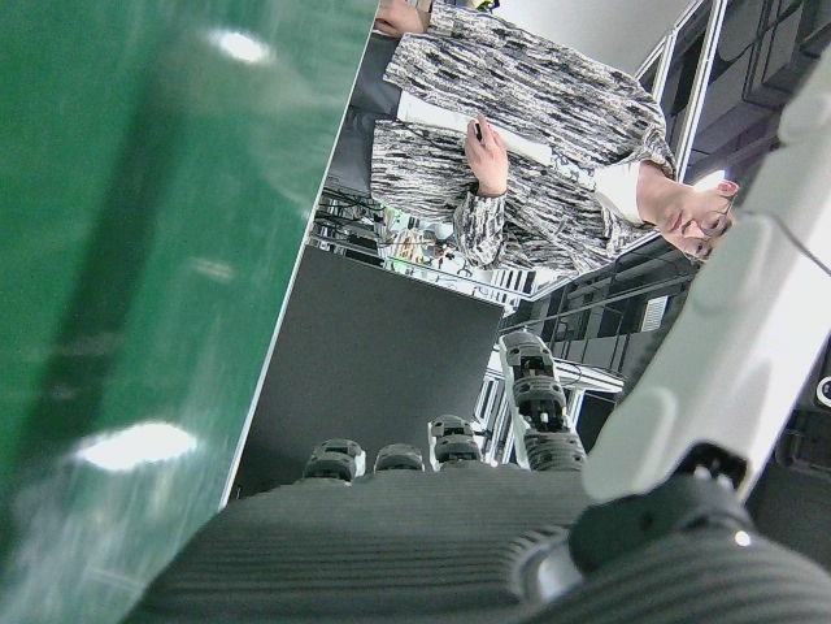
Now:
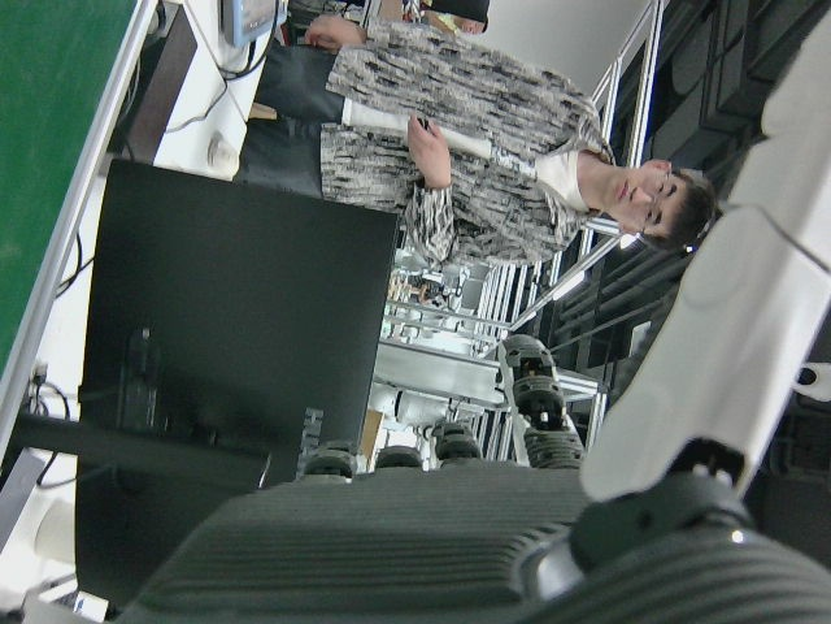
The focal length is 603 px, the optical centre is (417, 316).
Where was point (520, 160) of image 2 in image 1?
[579, 169]
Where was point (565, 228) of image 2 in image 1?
[618, 241]
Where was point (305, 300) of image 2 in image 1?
[389, 389]
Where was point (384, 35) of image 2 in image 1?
[448, 24]
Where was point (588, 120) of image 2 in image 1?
[655, 129]
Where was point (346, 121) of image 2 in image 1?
[401, 116]
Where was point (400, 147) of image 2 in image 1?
[456, 148]
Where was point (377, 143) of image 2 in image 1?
[432, 143]
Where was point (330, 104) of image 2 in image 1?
[386, 96]
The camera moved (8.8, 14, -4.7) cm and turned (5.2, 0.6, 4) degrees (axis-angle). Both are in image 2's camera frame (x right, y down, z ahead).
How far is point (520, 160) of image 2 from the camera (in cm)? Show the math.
Match in image 1: (579, 169)
Lens distortion: small
Corrected for the turn = (579, 169) rotated by (-5.2, -0.6, -4) degrees = (561, 216)
Parallax in y = 216 - 160 = 56 px
Pixels from centre = 216 - 316 = -100 px
Depth = (focal length * move down - pixels from centre * move ahead) / parallax = (603 * 14 - (-100) * (-4.7)) / 56 = (8442 - 470) / 56 = 7972 / 56 = 142.4 cm
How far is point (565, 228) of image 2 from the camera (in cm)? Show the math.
Match in image 1: (618, 241)
Lens distortion: small
Corrected for the turn = (618, 241) rotated by (-5.2, -0.6, -4) degrees = (606, 283)
Parallax in y = 283 - 228 = 55 px
Pixels from centre = 283 - 316 = -33 px
Depth = (focal length * move down - pixels from centre * move ahead) / parallax = (603 * 14 - (-33) * (-4.7)) / 55 = (8442 - 155.1) / 55 = 8286.9 / 55 = 150.7 cm
